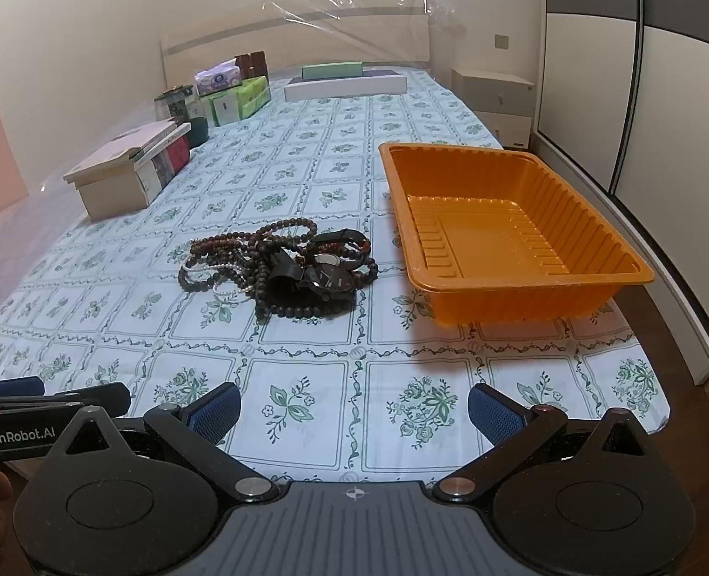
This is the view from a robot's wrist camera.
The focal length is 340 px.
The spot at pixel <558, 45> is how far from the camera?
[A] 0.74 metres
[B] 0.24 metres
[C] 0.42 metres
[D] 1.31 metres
[D]
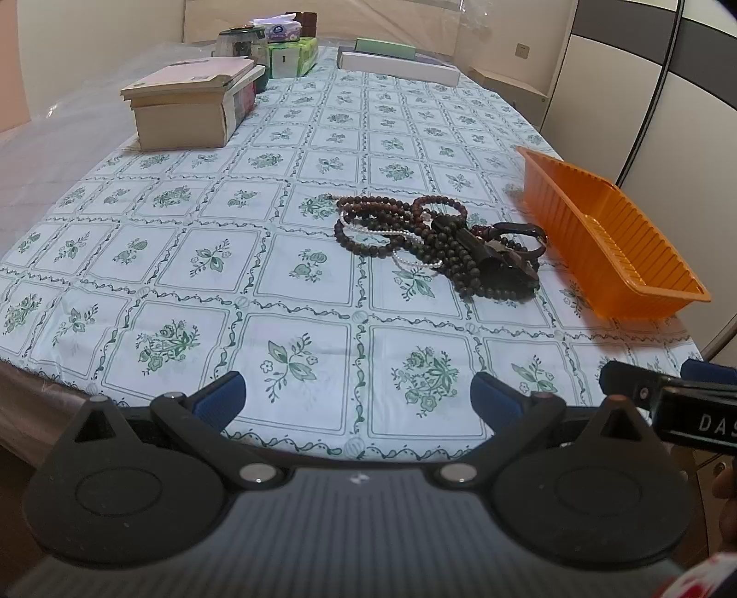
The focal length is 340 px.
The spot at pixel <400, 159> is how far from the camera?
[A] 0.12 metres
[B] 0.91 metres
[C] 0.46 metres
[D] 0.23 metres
[C]
